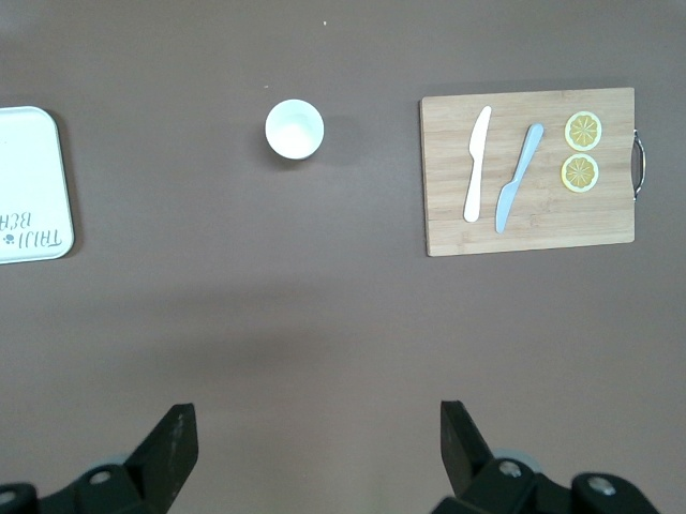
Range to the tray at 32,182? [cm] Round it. I'd say 61 cm.
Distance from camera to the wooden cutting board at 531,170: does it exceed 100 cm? No
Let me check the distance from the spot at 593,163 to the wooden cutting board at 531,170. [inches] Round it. approx 4 in
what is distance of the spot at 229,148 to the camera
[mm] Roughly 620 mm.
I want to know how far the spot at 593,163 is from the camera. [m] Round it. 0.63 m or so.
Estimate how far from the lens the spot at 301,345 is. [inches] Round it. 26 in or so.
